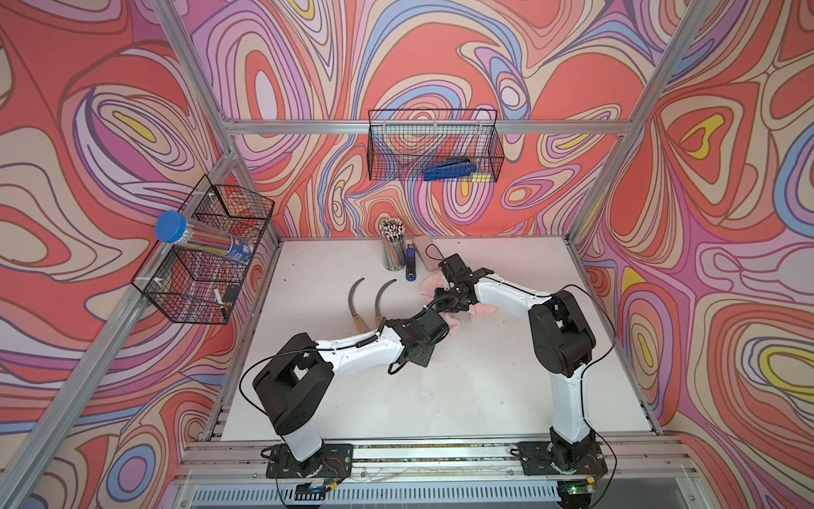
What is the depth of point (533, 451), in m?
0.755
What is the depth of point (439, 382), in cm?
88.1
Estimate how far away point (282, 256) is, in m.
1.179
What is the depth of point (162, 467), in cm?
69.8
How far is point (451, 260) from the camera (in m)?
0.810
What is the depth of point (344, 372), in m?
0.501
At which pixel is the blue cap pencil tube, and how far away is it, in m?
(213, 240), 0.706 m
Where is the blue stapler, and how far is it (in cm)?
(411, 250), 115.2 cm
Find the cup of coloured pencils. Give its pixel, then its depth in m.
(394, 257), 1.076 m
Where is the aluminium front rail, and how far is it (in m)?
(244, 460), 0.760 m
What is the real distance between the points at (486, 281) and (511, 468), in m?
0.457
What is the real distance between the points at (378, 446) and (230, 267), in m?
0.569
